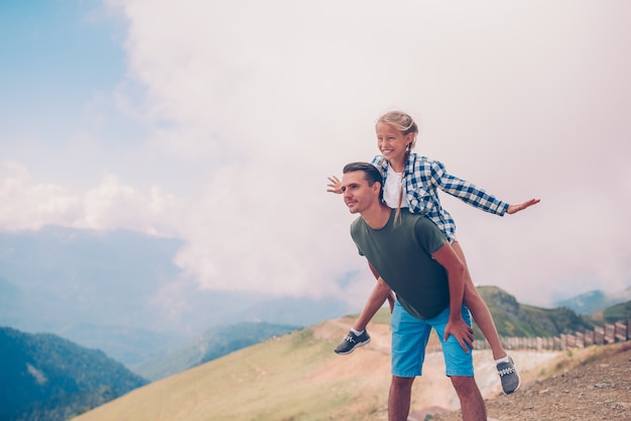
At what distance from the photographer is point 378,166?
437 cm

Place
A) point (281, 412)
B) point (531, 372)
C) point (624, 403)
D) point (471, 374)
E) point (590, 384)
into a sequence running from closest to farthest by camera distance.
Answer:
1. point (471, 374)
2. point (624, 403)
3. point (590, 384)
4. point (531, 372)
5. point (281, 412)

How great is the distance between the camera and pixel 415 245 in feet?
12.7

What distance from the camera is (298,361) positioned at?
34812 millimetres

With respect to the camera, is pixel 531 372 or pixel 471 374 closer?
pixel 471 374

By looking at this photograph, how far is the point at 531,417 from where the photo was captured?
7.04 m

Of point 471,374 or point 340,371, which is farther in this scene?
point 340,371

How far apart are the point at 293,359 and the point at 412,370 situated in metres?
33.6

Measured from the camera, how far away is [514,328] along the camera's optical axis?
220 ft

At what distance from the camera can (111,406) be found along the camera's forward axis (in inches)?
2405

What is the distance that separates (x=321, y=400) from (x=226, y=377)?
28.1 metres

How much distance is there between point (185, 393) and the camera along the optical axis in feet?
149

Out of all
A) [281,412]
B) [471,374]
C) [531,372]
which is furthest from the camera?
[281,412]

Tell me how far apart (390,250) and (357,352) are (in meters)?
25.4

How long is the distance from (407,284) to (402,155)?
46.8 inches

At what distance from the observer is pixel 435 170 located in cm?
398

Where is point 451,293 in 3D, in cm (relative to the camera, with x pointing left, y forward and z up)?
(-119, 389, -72)

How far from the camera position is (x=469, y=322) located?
4133 millimetres

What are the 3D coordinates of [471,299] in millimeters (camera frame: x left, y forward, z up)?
(-1427, 4070, -813)

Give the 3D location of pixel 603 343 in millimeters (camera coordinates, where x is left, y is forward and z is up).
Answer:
(-9421, 14547, -4356)

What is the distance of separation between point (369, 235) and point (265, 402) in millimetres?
21257

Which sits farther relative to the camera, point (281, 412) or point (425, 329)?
point (281, 412)

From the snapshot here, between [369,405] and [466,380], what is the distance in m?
10.7
